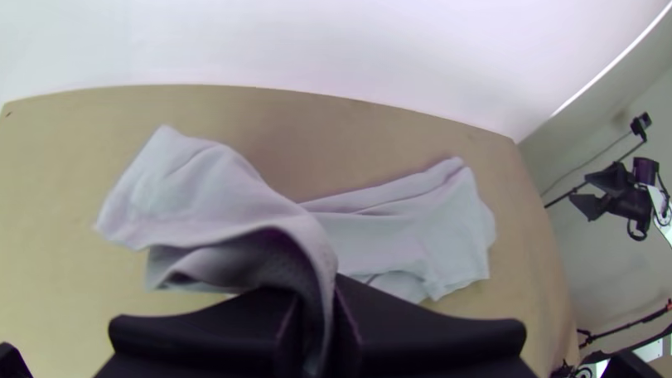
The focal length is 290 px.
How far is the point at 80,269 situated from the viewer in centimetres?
18.3

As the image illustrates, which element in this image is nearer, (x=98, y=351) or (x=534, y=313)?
(x=98, y=351)

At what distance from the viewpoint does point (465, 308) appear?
0.375m

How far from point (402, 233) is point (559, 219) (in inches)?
70.30

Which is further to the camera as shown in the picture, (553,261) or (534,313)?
(553,261)

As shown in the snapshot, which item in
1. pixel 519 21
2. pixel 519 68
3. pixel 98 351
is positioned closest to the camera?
pixel 98 351

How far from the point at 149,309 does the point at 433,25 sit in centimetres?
53.4

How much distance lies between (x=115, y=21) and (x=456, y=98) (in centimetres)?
64.9

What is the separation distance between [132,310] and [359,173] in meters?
0.325

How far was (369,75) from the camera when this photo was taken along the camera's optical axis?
464mm

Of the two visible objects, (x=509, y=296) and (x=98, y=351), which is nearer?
(x=98, y=351)

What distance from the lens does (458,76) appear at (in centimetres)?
52.6

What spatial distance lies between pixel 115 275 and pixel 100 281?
1.8cm

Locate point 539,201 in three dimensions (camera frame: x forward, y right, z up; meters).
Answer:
(0.708, 0.620, -0.030)

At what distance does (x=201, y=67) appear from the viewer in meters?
0.339

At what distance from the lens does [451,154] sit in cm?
54.1

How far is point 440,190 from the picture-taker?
43.1cm

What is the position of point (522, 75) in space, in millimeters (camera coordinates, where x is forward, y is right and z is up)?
(572, 475, 290)

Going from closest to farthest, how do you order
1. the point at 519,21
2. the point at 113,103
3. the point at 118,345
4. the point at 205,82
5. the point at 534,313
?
1. the point at 118,345
2. the point at 113,103
3. the point at 205,82
4. the point at 519,21
5. the point at 534,313

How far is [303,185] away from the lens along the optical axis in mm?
346

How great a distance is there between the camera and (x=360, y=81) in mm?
470

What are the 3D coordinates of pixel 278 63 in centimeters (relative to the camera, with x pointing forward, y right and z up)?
(38.5, -8.1, 18.5)

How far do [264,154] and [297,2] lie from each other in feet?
0.661
